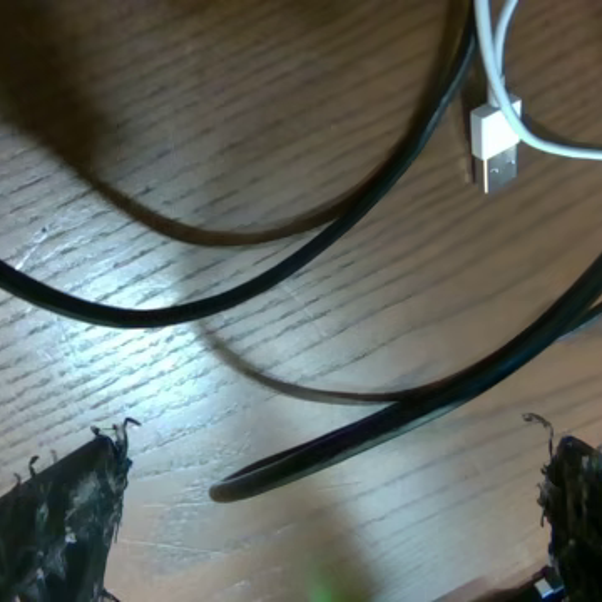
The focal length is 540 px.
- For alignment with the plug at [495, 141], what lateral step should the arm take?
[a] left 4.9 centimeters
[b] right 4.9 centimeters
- b
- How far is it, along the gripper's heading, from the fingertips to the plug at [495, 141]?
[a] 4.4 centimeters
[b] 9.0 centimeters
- b
